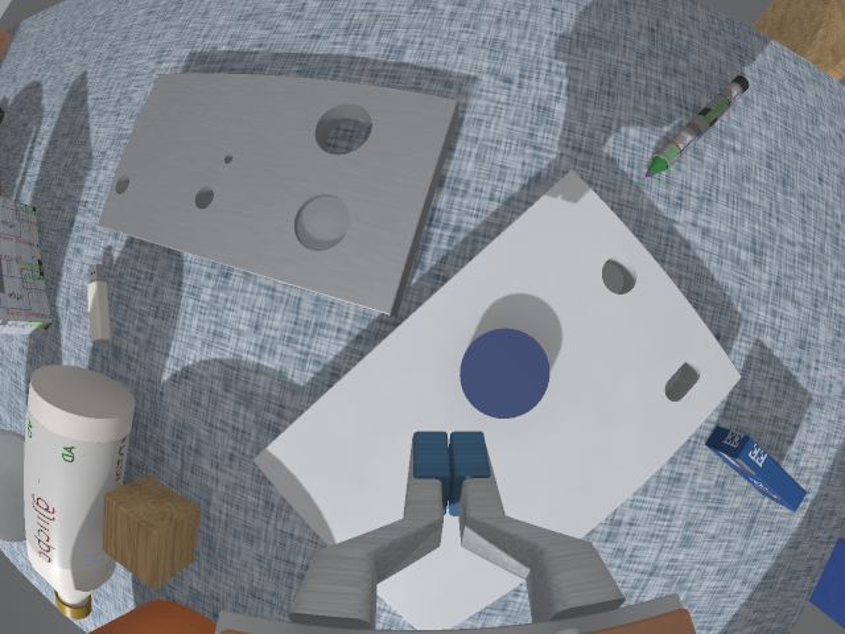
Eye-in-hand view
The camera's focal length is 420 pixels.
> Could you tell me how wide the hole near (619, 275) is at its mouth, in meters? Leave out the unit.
0.017
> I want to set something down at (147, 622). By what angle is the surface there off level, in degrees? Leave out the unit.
84
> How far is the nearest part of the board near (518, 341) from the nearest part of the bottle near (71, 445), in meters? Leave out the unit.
0.082
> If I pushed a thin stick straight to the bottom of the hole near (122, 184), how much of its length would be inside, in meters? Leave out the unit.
0.006
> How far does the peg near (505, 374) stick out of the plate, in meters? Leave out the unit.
0.010
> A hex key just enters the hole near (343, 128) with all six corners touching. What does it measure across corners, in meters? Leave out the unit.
0.029
